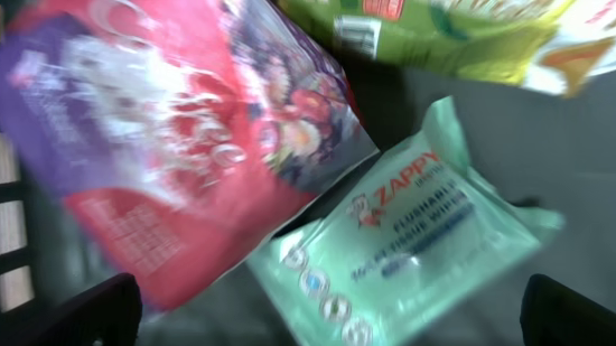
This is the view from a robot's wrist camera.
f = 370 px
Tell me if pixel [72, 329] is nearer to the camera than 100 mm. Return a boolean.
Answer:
True
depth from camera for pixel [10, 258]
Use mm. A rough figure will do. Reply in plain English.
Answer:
Looks like 192 mm.
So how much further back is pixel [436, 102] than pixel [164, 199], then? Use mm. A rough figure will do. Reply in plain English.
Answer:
It's 34 mm deeper.
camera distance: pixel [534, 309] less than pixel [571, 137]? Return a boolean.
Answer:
True
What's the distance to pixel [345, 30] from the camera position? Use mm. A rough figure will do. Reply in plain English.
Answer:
151 mm or so.
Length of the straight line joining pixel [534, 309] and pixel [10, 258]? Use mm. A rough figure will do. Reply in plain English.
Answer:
approx 232 mm
